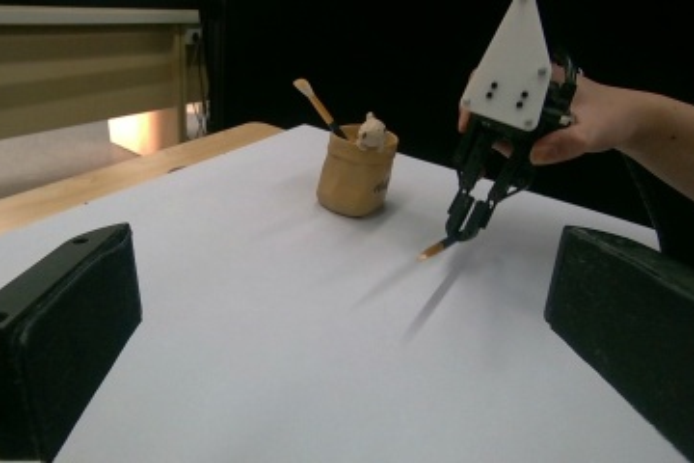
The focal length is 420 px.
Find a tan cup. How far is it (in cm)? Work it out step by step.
Pixel: (353, 180)
Endpoints: (325, 163), (388, 179)
Apparent size = sqrt((388 - 325)^2 + (179 - 163)^2) = 65 px
Physical size: about 6.8 cm
Depth = focal length * physical size / apparent size = 420 * 6.8 / 65 = 43.9 cm
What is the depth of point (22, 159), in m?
2.054
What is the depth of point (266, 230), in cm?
40.5
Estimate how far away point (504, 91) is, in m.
0.288
